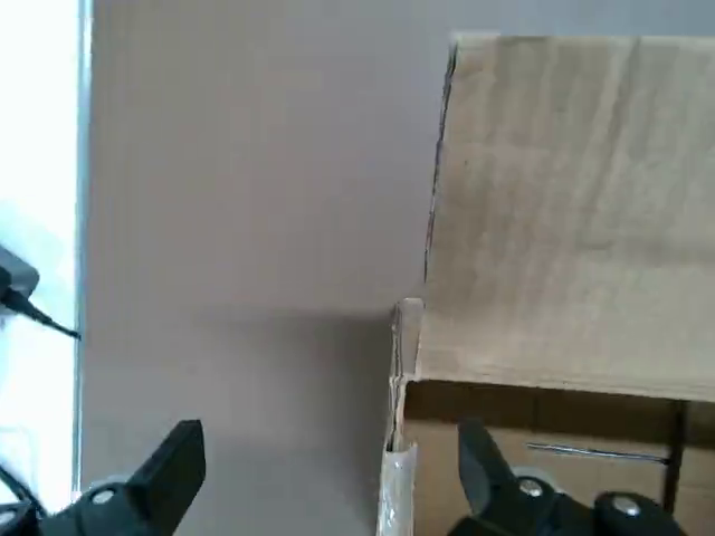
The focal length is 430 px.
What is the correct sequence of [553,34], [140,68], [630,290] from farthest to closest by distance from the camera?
[140,68], [553,34], [630,290]

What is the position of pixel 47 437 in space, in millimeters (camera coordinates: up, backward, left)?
(-155, -398, 289)

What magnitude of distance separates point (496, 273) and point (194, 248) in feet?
0.98

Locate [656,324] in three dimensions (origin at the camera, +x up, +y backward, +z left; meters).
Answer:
(-0.018, -0.140, -0.097)

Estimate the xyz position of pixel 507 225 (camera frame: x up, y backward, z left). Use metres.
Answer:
(0.014, -0.130, -0.045)

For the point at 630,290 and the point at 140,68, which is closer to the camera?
the point at 630,290

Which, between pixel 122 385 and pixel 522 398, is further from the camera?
pixel 122 385

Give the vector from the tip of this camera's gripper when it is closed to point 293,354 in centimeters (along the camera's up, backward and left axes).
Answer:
(-1.8, -21.4, 4.8)

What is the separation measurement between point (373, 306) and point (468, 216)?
236 millimetres

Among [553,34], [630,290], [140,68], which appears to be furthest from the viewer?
[140,68]

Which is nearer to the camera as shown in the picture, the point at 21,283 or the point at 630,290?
the point at 630,290

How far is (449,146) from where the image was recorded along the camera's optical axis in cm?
12.0

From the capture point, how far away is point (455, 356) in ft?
0.49

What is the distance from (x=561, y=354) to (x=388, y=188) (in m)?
0.23

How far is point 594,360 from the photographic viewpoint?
14.7cm

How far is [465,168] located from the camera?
0.403 feet

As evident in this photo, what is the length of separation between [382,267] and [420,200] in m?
0.06

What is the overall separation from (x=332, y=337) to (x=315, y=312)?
2.6 cm

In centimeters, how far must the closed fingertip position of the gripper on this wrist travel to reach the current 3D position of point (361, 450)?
23.7

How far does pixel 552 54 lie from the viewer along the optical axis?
0.349 ft

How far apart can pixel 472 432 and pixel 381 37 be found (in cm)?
32.0

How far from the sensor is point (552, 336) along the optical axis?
0.14m

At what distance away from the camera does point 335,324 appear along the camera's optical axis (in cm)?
36.4

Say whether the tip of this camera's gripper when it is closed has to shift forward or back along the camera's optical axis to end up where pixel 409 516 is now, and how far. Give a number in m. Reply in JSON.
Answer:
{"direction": "forward", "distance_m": 0.032}

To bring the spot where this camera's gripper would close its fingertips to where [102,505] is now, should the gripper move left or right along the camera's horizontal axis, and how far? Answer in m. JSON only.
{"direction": "left", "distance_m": 0.047}

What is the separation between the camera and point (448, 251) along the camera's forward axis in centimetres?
13.5

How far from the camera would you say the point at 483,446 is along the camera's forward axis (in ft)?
0.38
